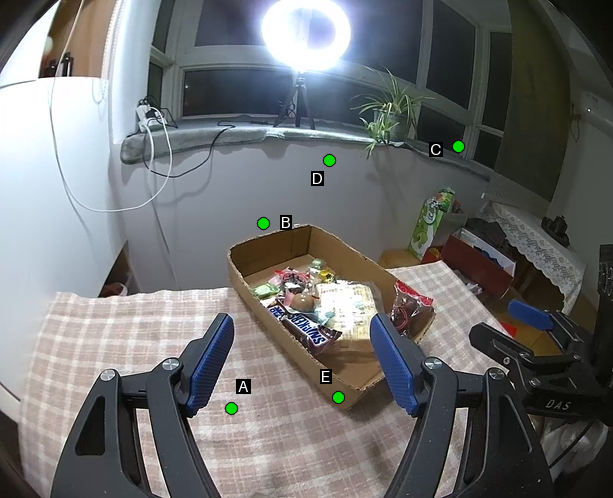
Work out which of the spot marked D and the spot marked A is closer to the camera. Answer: the spot marked A
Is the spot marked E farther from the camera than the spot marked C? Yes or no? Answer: no
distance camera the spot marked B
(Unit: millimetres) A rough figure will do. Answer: ~725 millimeters
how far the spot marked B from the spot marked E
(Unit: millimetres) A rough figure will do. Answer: ~596 millimeters
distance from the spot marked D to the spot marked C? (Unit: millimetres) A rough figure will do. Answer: ~1741 millimeters
